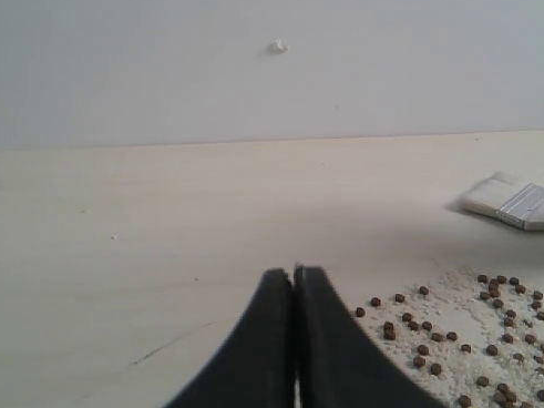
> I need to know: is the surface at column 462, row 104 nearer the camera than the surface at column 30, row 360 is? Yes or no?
No
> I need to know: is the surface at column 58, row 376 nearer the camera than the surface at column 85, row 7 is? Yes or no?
Yes
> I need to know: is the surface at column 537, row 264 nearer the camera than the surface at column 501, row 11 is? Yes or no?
Yes
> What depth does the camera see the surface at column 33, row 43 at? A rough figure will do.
Around 0.60 m
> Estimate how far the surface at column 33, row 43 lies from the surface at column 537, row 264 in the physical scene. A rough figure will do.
Around 0.56 m
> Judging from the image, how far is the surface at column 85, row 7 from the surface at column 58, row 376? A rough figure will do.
Around 0.39 m
